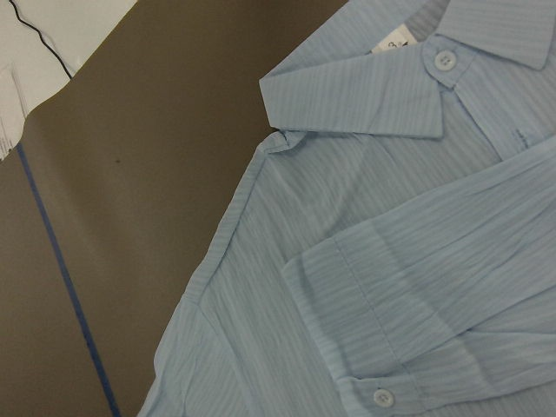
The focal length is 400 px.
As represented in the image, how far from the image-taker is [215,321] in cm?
32.2

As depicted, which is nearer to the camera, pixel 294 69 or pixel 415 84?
pixel 415 84

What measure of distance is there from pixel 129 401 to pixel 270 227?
21.5 cm

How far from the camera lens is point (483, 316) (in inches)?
9.16

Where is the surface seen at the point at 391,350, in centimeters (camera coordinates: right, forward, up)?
(7.1, 25.5, -9.1)

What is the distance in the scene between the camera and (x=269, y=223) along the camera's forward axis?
0.993ft

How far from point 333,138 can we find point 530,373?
0.599 ft

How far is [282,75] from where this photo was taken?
0.969 ft

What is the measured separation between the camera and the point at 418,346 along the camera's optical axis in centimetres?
24.8

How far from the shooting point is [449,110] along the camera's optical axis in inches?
9.76

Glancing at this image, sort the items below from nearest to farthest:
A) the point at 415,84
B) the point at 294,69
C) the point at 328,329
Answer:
the point at 415,84 → the point at 328,329 → the point at 294,69

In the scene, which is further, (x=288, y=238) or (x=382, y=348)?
(x=288, y=238)

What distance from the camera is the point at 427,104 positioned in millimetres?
252

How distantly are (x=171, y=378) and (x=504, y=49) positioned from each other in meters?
0.34

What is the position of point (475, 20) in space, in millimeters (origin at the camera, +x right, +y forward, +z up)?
(118, 240, 112)

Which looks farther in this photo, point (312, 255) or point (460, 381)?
point (312, 255)

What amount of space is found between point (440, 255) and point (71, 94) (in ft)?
1.27

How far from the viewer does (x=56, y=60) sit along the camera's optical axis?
0.60 metres

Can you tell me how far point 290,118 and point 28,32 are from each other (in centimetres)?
57.9

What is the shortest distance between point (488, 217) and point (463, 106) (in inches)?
2.71

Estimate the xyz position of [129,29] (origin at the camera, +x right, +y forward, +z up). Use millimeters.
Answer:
(-142, 383, 169)

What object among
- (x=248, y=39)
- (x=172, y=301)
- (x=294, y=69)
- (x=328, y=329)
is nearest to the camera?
(x=328, y=329)

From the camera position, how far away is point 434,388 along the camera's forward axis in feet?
0.80
